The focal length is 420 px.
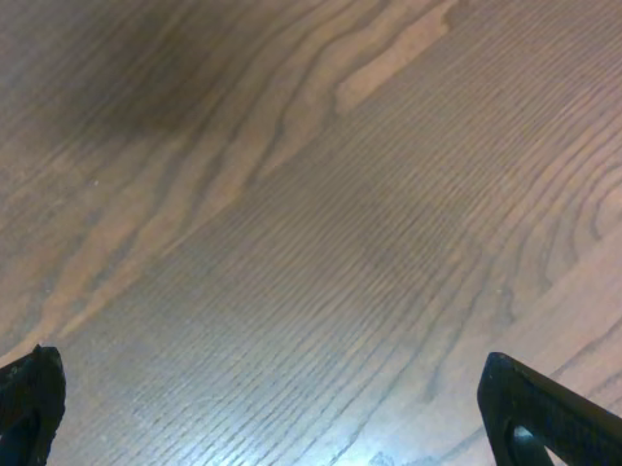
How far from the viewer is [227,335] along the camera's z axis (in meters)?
0.255

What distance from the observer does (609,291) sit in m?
0.309

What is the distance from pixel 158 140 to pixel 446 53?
20.4 cm

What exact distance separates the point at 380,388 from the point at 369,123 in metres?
0.172

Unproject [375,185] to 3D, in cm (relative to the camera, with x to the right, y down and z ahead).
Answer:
(4.1, -3.1, 28.1)

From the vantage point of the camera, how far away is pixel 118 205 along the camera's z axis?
0.248m

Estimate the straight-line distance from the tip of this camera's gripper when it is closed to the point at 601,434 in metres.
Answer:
0.060

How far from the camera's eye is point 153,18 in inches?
10.25

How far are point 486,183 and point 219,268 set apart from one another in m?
0.188

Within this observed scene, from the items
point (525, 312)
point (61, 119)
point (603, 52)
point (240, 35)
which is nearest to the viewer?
point (61, 119)

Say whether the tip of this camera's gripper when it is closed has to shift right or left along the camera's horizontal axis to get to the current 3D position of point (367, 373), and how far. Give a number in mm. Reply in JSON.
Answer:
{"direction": "right", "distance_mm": 44}

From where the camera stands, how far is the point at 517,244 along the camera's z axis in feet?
0.978

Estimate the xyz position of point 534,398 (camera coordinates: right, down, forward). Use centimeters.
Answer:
(4.1, 3.0, 8.1)

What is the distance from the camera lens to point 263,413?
10.07 inches

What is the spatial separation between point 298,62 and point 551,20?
0.621 ft

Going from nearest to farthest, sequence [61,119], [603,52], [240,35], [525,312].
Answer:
[61,119]
[240,35]
[525,312]
[603,52]

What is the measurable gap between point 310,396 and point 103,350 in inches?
5.09

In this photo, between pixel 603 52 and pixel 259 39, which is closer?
pixel 259 39

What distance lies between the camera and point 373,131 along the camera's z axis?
11.17 inches

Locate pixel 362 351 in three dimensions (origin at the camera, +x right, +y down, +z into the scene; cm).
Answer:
(3.2, 7.5, 27.1)

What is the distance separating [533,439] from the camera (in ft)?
0.286

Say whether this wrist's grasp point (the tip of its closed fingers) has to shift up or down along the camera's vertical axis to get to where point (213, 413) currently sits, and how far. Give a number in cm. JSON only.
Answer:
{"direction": "down", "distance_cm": 7.5}

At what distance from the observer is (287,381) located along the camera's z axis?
0.853ft

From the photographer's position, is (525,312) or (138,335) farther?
(525,312)

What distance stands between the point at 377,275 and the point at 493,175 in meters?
0.107

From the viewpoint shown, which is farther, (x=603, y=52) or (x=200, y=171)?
(x=603, y=52)

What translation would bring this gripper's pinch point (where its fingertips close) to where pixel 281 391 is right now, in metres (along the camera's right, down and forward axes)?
(-0.009, 0.064, 0.165)
